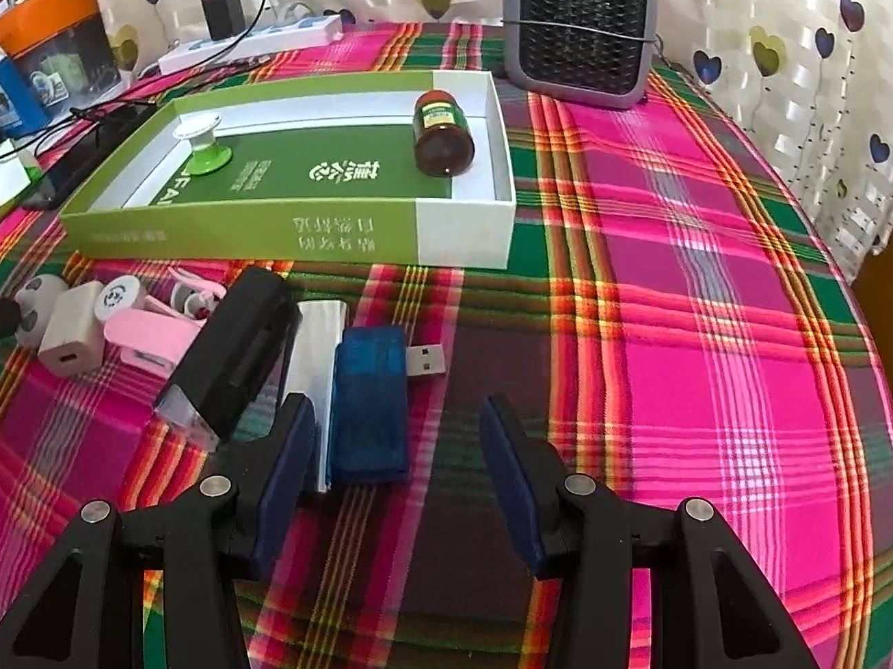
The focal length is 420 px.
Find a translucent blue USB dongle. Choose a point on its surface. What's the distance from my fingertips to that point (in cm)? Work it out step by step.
Where the fingertips would meet: at (396, 413), depth: about 12.9 cm
Translucent blue USB dongle: at (370, 396), depth: about 12.5 cm
Ahead = object depth - fingertip depth = 12.5 - 12.9 = -0.4 cm
Right of the fingertips: about -0.8 cm
Down from the fingertips: about -0.7 cm
Distance = sqrt(ahead^2 + right^2 + down^2) = sqrt((-0.4)^2 + (-0.8)^2 + (-0.7)^2) = 1.1 cm
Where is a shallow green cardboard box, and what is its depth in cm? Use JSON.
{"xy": [287, 242], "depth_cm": 17.6}
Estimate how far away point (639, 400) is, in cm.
12.9
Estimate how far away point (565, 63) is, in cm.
25.6
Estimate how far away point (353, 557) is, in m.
0.11
